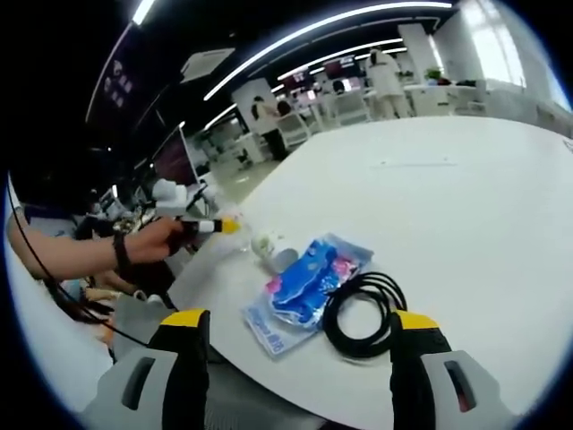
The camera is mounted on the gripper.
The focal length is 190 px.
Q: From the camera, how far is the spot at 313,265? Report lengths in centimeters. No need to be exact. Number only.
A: 29
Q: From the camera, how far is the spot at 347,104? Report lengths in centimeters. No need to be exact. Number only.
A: 221
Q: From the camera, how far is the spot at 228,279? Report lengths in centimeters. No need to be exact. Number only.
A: 40
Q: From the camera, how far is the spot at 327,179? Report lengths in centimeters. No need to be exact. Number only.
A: 57
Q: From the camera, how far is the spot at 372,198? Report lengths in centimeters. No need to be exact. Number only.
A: 41
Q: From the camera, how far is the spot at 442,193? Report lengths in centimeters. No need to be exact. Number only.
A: 31
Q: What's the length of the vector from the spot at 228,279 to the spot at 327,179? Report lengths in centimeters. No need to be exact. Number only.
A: 40
